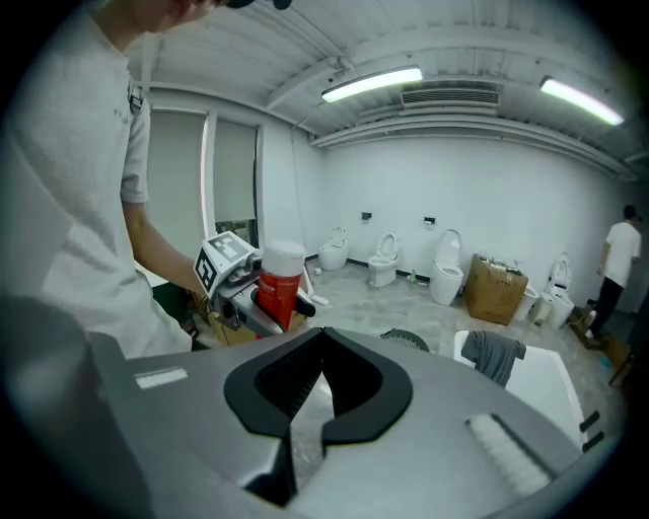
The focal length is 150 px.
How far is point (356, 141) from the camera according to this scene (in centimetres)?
252.2

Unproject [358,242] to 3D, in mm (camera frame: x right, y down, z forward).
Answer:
(668, -228, 3045)

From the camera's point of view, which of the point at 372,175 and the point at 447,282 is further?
the point at 372,175

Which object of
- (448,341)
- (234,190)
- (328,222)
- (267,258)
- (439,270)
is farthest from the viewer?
(328,222)

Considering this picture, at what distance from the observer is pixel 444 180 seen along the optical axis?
1.874 meters

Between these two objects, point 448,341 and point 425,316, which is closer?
point 448,341

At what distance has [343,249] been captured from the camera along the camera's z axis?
9.509 ft

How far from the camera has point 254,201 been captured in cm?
241.7

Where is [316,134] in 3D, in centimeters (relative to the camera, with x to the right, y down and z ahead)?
(-16.9, -240.5, 262.0)

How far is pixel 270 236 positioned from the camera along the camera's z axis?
8.533 ft

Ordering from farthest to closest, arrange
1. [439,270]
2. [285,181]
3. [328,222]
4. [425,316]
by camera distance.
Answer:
1. [328,222]
2. [285,181]
3. [439,270]
4. [425,316]

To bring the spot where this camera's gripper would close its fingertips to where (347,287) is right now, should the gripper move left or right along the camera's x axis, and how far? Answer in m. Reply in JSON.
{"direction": "right", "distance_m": 0.336}

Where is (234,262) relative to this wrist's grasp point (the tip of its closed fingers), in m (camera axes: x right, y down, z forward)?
(-0.126, -0.041, 0.100)

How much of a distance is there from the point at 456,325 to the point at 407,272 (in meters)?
1.328

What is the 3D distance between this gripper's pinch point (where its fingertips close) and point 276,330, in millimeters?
96

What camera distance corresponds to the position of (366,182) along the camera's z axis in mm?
2676

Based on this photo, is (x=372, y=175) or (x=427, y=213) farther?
(x=372, y=175)

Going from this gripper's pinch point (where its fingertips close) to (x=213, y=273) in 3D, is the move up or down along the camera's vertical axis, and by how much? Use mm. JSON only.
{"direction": "up", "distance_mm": 27}

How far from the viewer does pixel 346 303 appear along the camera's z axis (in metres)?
1.847

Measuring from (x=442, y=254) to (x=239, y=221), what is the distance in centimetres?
320.8

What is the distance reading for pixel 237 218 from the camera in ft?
7.457

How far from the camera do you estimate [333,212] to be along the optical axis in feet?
10.706

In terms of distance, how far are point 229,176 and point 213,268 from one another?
2.542 m

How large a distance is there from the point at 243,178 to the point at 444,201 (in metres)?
3.193

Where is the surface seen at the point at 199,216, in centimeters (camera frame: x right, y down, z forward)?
(-177.9, -53.2, 177.8)

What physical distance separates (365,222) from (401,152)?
1409mm

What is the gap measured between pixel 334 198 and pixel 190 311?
10.345ft
